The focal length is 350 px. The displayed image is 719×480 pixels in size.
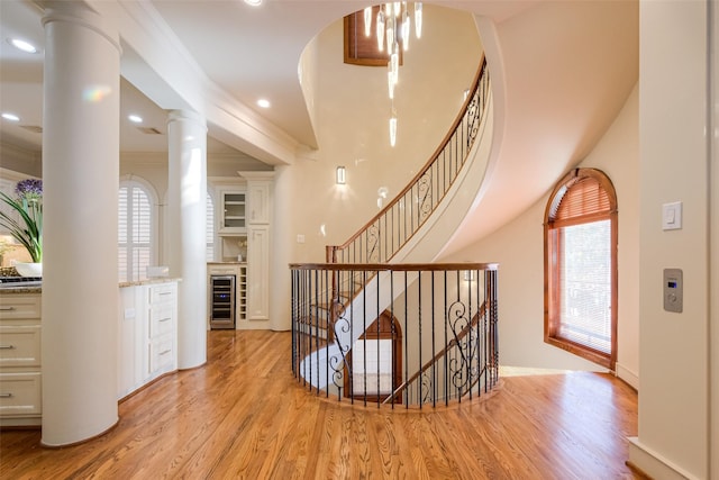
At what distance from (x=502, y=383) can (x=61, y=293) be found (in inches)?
138

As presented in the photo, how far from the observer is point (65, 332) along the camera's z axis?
7.06 ft

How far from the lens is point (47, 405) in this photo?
2152 millimetres

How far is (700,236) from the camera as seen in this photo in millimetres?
1522

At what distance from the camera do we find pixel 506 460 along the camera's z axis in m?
1.99

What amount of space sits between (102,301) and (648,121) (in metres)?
3.41

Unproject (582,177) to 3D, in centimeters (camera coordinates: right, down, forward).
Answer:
(252, -71, 394)

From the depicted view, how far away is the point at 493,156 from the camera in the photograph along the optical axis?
3.58 meters

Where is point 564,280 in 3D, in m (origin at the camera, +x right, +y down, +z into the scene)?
(2.67, 0.53, 4.53)

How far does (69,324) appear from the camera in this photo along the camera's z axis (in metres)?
2.16

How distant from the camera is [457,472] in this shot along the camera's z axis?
1.86 meters

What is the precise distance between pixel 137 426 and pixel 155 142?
5.00m

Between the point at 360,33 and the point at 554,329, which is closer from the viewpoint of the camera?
the point at 554,329

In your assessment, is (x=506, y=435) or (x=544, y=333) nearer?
(x=506, y=435)

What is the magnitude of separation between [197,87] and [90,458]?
328 centimetres

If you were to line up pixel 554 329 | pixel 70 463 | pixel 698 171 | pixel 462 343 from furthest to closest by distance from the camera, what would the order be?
pixel 462 343, pixel 554 329, pixel 70 463, pixel 698 171

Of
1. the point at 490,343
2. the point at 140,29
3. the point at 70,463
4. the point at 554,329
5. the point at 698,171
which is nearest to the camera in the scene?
the point at 698,171

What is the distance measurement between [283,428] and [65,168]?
2.19 m

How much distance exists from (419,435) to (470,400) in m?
0.77

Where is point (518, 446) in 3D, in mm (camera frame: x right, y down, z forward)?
(976, 1269, 2137)

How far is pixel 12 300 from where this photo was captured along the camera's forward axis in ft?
7.77

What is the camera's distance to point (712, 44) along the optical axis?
149 centimetres

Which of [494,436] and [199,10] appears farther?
[199,10]
